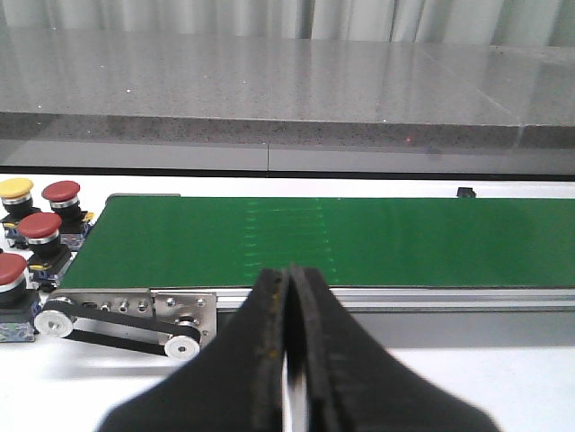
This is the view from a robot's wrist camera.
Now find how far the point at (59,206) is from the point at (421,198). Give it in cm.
39.8 cm.
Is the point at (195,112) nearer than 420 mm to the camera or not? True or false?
False.
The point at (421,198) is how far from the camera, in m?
0.502 m.
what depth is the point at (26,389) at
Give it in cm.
35.3 cm.
